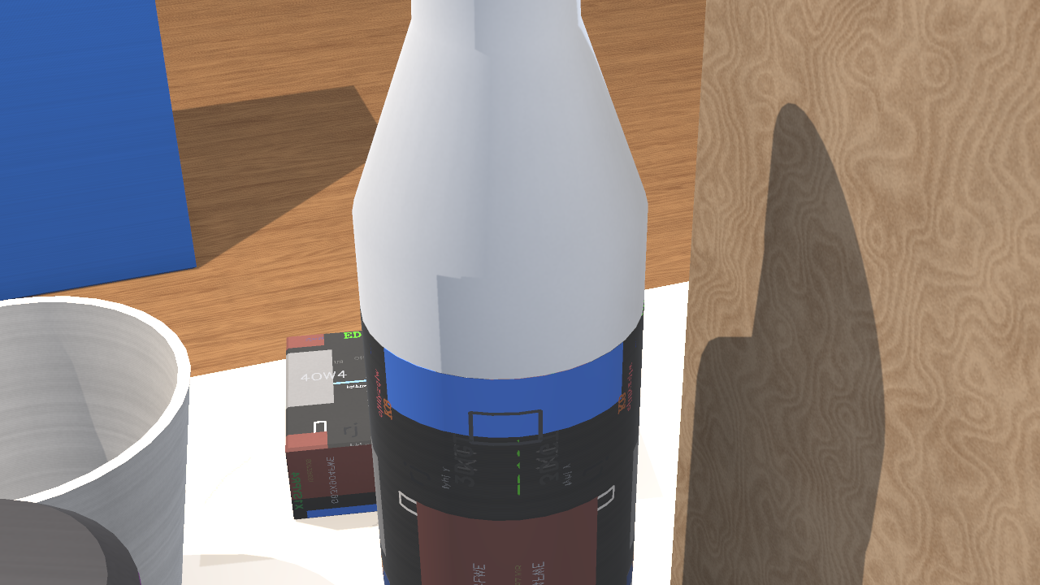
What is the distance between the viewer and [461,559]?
29.3cm

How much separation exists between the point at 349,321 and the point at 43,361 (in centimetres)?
126.5

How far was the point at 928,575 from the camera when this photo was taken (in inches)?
10.08

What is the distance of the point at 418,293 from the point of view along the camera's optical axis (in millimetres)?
262

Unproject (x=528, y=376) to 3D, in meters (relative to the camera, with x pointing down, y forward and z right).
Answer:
(0.016, 0.267, 0.002)

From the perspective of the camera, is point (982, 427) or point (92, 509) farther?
point (92, 509)

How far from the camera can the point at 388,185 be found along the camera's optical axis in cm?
26.1

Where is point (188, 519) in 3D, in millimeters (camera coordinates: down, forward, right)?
(67, 407, -98)

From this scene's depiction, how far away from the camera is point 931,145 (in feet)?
0.745

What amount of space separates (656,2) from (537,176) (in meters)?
2.362

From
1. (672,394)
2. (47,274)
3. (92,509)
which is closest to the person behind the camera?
(92,509)

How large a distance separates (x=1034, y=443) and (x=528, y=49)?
10.9cm

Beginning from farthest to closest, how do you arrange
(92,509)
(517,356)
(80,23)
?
1. (80,23)
2. (92,509)
3. (517,356)

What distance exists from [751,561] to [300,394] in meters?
0.156

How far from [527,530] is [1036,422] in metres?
0.110

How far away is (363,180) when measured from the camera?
0.895 feet

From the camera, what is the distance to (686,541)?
13.78 inches

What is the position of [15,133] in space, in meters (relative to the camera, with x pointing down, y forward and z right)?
(-0.182, 1.577, -0.577)

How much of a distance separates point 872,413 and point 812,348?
20 millimetres

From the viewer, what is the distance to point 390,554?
31.1cm

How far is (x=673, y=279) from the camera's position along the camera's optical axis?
5.592 feet

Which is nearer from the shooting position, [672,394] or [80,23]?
[672,394]

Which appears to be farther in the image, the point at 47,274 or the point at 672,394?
the point at 47,274
